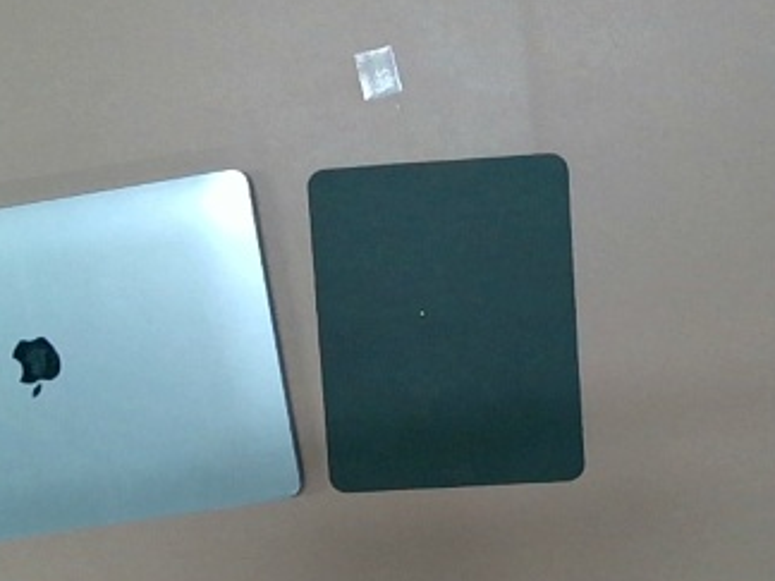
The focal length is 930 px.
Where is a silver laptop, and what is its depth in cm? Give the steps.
Location: (44, 367)
Edge pixels: (19, 206), (73, 526)
Span in pixels = √((73 − 19)² + (526 − 206)²) = 325 px
Physical span ≈ 21.1 cm
Distance = focal length × physical span / span in pixels = 930 × 21.1 / 325 = 60.4 cm
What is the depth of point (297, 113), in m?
0.583
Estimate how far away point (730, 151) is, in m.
0.572
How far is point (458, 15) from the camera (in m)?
0.574
